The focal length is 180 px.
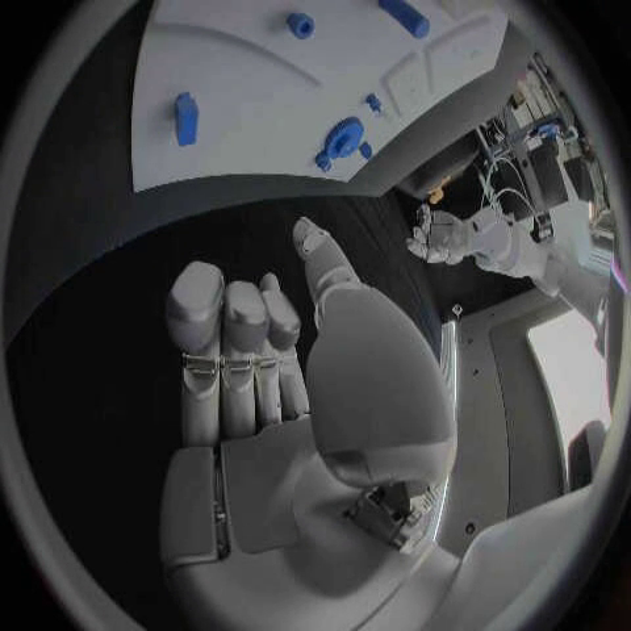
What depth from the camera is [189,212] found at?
0.180 meters

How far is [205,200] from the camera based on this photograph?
0.601 feet

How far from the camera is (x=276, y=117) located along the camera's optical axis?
0.132 metres

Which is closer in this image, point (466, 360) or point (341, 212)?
point (341, 212)

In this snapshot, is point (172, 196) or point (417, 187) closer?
point (172, 196)

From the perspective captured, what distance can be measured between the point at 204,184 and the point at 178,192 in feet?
0.101

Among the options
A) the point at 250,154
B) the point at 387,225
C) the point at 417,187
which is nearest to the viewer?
the point at 250,154

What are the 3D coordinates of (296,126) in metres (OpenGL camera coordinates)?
(-0.015, 0.168, -0.155)

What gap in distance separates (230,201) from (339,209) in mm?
1151

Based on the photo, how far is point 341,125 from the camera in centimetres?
17.6

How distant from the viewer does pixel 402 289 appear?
168.0 centimetres

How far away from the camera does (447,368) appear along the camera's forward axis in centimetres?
218.0

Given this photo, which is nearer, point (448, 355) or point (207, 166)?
point (207, 166)

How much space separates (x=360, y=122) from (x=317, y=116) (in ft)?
0.248

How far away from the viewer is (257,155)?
16.6cm

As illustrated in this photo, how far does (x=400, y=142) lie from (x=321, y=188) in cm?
21.0

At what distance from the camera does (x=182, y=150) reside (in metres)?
0.102

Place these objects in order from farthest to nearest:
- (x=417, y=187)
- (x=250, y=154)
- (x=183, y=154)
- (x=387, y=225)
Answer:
1. (x=387, y=225)
2. (x=417, y=187)
3. (x=250, y=154)
4. (x=183, y=154)

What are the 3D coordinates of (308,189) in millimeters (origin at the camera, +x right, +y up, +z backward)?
(-4, 203, -324)

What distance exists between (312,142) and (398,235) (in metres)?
2.128

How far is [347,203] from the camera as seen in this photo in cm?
129.8

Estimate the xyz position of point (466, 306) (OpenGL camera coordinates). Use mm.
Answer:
(2739, 128, -2419)

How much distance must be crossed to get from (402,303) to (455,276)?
5.598 ft
